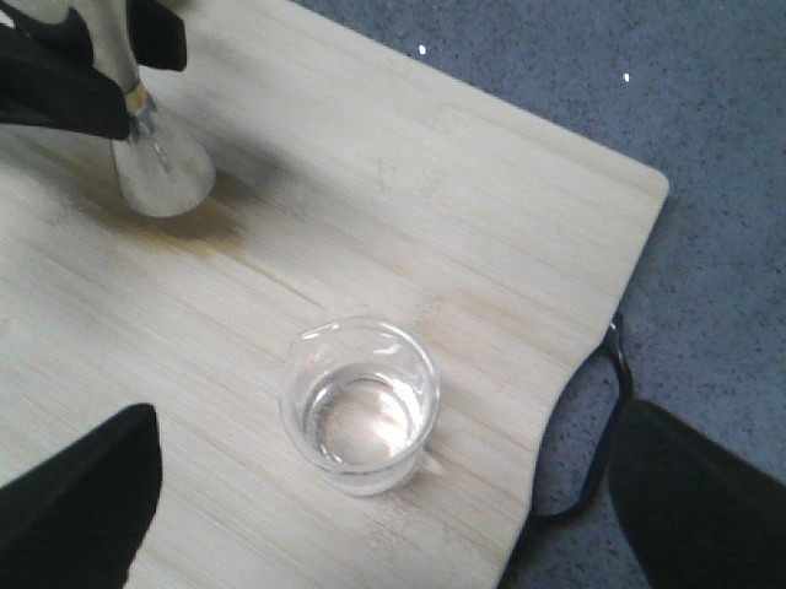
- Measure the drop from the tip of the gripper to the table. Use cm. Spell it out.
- Twelve centimetres
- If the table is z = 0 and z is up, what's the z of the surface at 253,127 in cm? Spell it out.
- Zero centimetres
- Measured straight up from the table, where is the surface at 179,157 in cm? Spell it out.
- Four centimetres
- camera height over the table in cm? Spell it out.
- Twenty-three centimetres
